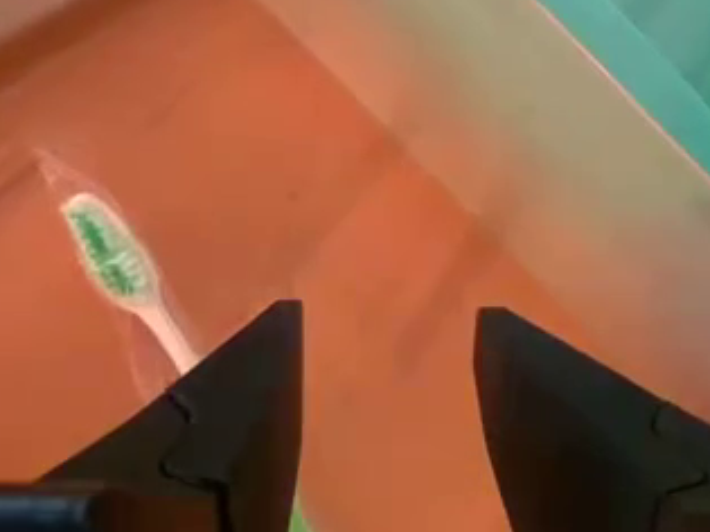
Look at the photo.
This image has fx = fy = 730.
- pixel (145,237)/pixel (702,373) closer to camera: pixel (145,237)
- the green-bristled toothbrush at (122,262) depth from viewpoint: 0.183 m
- pixel (634,465) depth: 0.064 m
- pixel (620,64) vs pixel (632,463) farther: pixel (620,64)
- pixel (702,251) depth: 0.204 m
- pixel (702,373) to pixel (145,237) dist: 0.171 m
